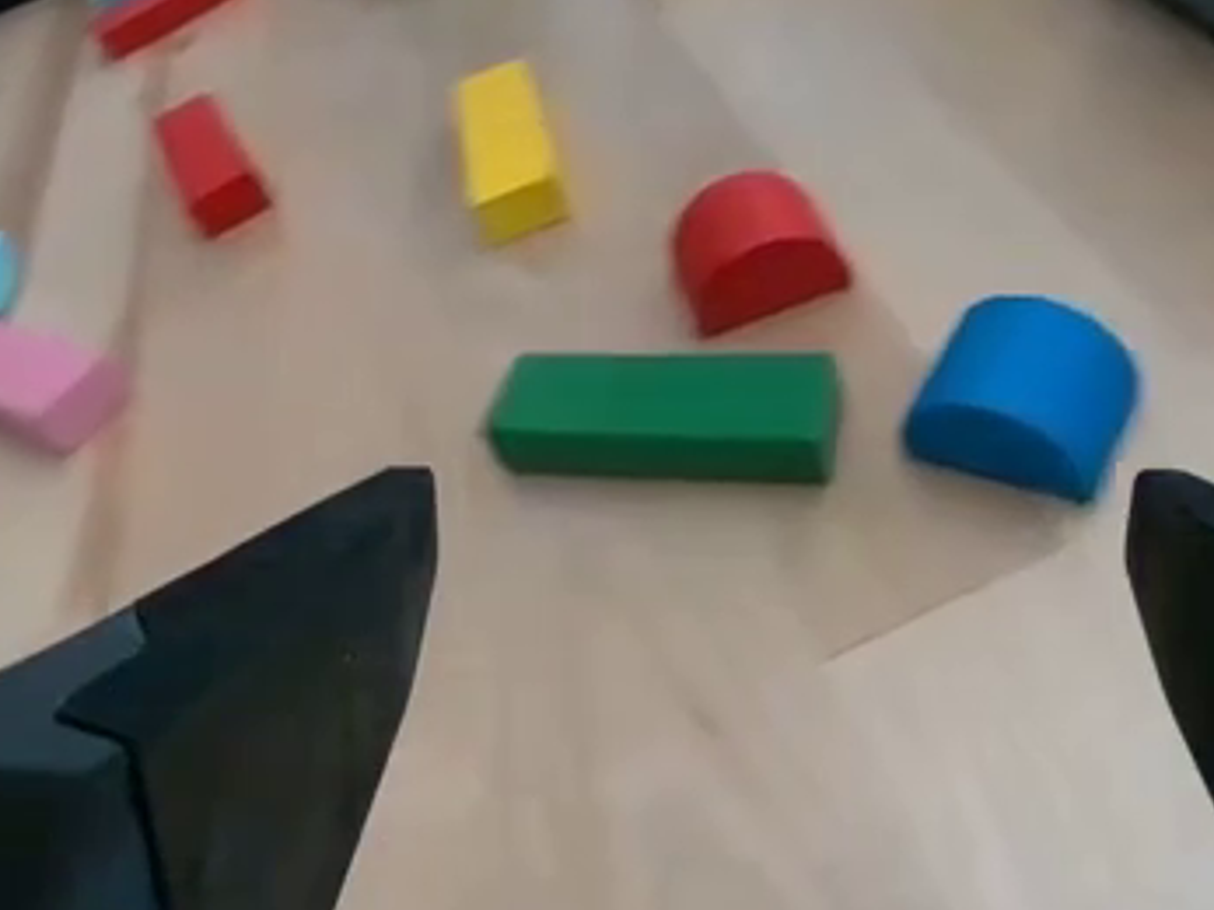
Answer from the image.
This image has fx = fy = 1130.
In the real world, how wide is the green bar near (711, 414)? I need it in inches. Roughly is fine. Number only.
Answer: 1
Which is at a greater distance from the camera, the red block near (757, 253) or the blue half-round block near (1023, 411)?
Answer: red block
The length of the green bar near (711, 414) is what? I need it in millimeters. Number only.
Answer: 75
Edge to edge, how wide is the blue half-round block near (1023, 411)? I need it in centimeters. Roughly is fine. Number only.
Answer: 3
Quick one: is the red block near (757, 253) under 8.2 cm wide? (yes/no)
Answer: Yes.
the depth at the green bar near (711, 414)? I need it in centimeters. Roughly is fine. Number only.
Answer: 23
